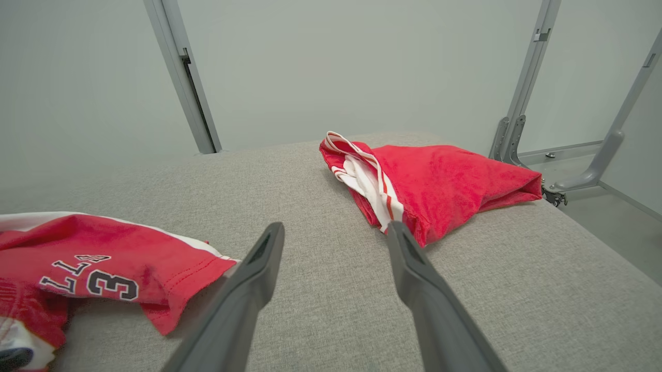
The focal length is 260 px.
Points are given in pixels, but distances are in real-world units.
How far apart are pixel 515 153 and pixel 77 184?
1.264m

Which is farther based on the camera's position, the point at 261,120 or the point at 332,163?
the point at 261,120

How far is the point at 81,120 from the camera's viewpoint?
0.628m

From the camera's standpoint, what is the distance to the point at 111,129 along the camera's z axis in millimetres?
656

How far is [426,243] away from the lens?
0.211 meters

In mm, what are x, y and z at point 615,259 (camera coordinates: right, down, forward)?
(253, 46, 214)

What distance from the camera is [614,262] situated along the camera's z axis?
0.694 ft

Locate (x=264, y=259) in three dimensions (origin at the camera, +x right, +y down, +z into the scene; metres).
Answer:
(-0.022, 0.017, 0.083)

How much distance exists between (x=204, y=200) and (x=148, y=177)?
132mm

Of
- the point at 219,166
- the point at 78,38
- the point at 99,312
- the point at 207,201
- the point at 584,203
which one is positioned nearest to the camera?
the point at 99,312

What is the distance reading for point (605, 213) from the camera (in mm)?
786

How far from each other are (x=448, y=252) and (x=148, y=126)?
790mm

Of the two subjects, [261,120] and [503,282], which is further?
[261,120]

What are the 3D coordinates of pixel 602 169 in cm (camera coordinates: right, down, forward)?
(87.3, -12.3, 78.0)

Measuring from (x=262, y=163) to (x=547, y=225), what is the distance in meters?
0.352

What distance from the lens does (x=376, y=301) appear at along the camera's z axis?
18.7 cm

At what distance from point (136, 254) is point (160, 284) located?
3.7 centimetres

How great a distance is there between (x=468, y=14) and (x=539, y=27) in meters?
0.264

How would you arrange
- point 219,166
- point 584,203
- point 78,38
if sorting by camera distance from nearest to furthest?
1. point 219,166
2. point 78,38
3. point 584,203

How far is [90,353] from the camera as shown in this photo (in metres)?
0.157

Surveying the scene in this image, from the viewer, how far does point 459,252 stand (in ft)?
0.729

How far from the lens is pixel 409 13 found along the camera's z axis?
0.660 meters

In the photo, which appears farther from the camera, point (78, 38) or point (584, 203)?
point (584, 203)
